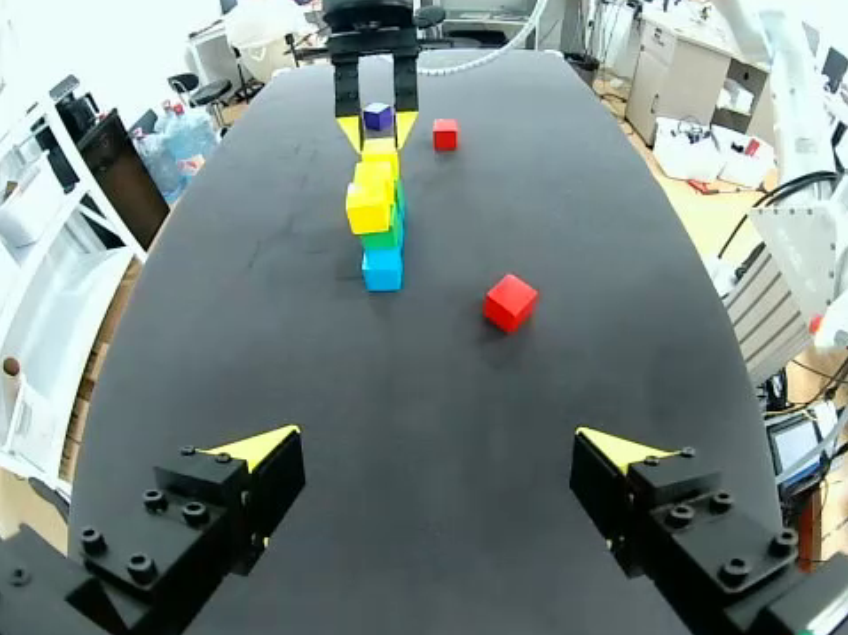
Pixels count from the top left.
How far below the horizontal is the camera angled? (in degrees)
Roughly 57°.
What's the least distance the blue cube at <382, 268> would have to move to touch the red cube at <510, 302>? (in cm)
Roughly 7.3 cm.
